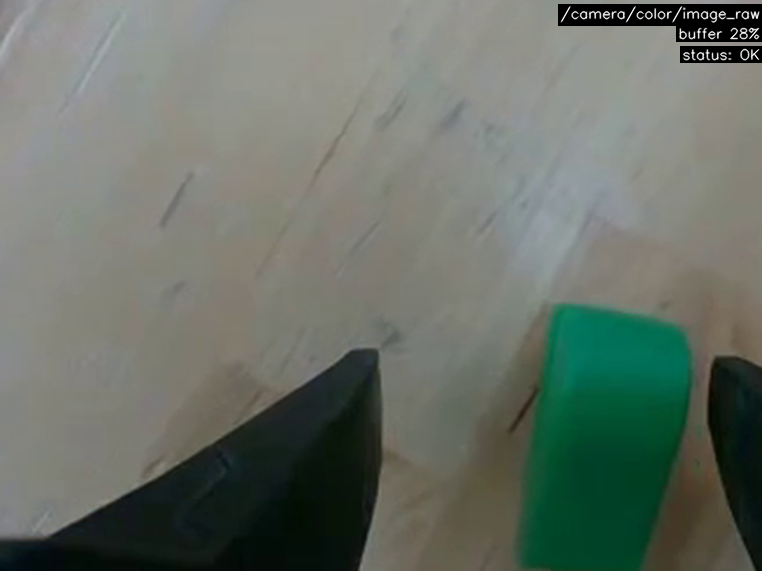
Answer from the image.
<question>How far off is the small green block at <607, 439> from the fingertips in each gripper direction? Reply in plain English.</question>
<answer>The small green block at <607, 439> is 0.8 cm right, 0.7 cm down and 0.3 cm back.</answer>
